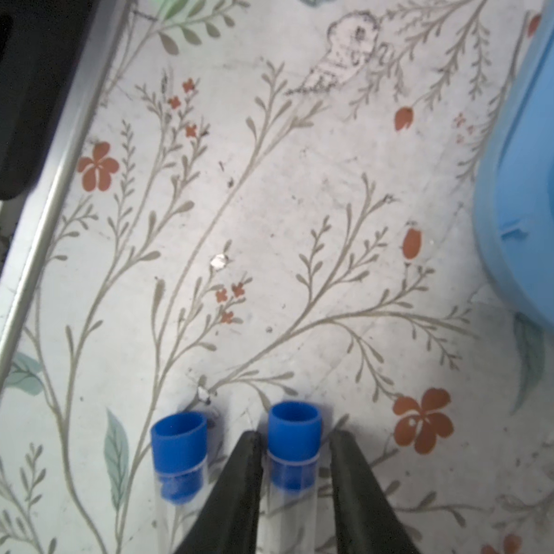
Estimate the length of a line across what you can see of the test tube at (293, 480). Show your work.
Physical size ≈ 1.4 cm
Edges: (268, 479), (315, 481)
Size in pixels = √((315 − 268)² + (481 − 479)²) = 47 px
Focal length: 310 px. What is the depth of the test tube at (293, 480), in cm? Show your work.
Depth = focal length × physical size / size in pixels = 310 × 1.4 / 47 = 9.2 cm
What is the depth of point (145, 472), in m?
0.102
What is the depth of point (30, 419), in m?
0.106
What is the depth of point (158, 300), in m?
0.103
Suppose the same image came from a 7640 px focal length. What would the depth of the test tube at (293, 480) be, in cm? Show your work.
Depth = focal length × physical size / size in pixels = 7640 × 1.4 / 47 = 227.6 cm
